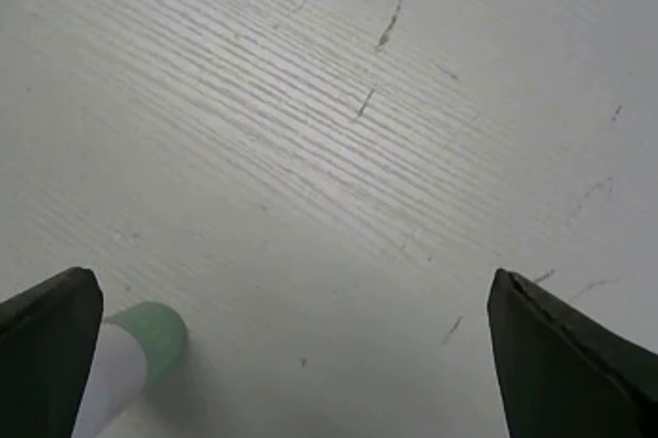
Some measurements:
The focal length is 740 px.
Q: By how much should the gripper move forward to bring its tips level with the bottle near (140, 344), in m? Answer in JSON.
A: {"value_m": 0.040}
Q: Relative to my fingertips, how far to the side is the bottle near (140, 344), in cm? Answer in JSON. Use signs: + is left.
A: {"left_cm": 5.7}
